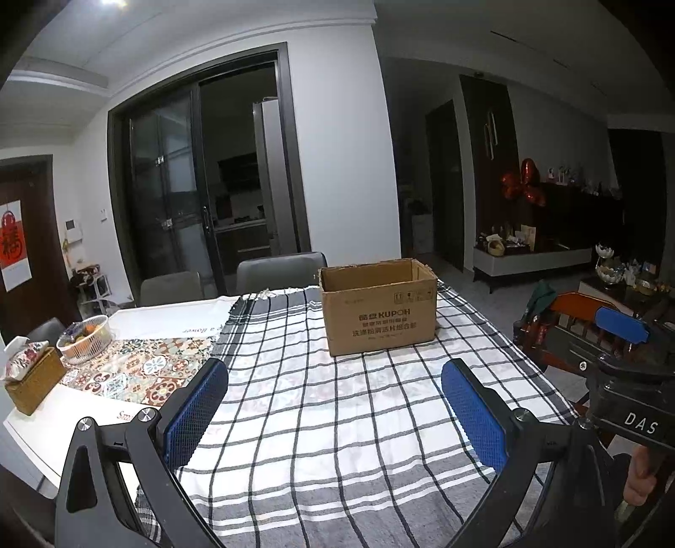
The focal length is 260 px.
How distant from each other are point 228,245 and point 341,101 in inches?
108.71

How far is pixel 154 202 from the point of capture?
5.140ft

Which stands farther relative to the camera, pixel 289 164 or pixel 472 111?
pixel 472 111

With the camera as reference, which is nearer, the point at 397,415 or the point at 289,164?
the point at 397,415

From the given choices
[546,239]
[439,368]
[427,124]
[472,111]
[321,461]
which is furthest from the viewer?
[427,124]

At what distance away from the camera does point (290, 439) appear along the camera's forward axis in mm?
340

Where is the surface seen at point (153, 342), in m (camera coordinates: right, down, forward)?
(-0.558, 0.173, 0.644)

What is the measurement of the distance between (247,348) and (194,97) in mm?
1871

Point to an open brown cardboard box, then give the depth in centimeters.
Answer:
(378,306), 49.0 centimeters

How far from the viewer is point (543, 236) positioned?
7.298ft

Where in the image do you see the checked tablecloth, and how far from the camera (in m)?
[320, 404], 0.406 m

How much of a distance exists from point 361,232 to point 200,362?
1.321m

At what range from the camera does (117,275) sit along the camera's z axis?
1619 mm

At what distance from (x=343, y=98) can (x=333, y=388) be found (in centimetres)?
162.7

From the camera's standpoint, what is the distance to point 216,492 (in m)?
0.241

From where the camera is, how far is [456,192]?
2.709m

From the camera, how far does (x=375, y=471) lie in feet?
0.898

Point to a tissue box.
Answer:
(31, 374)

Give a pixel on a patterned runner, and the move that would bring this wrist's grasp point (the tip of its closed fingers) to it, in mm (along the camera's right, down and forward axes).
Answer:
(139, 371), offset (-506, 186, 377)

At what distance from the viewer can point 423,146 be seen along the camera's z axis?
3.264 metres

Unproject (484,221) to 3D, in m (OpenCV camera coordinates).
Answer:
(1.601, -0.691, 2.369)
